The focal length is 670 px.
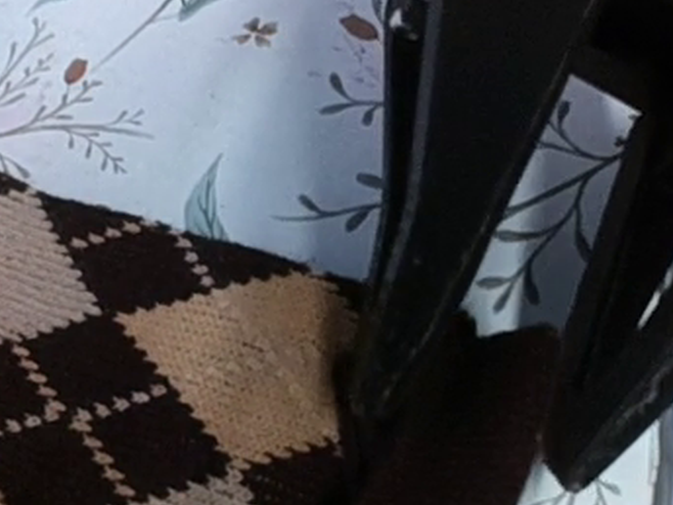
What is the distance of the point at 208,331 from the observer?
4.29 inches

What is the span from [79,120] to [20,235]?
37mm

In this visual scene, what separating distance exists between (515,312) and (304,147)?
0.056 m

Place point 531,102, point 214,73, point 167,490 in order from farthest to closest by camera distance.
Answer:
point 214,73, point 167,490, point 531,102

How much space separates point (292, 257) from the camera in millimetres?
128

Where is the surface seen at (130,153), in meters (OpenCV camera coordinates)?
(-0.044, -0.021, 0.137)

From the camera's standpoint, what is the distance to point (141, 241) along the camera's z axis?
0.383ft

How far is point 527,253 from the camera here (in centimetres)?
13.3

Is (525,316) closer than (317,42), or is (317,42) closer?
(525,316)

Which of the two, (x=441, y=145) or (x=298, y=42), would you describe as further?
(x=298, y=42)

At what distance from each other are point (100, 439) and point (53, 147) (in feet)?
0.227

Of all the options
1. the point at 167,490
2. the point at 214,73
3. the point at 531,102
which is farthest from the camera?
the point at 214,73

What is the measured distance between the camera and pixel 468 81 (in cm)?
7.5

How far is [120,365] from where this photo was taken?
0.105 m

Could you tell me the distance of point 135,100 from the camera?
144 millimetres

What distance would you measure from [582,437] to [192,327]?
65 mm

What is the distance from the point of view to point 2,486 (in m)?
0.092

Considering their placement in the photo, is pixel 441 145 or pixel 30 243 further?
pixel 30 243

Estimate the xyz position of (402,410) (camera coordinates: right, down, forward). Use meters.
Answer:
(0.010, 0.024, 0.098)

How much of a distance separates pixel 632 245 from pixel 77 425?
0.100 m

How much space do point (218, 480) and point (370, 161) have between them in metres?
0.074

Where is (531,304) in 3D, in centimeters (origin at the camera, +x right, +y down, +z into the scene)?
(3.8, 1.0, 12.7)

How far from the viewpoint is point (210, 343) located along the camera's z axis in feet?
0.354
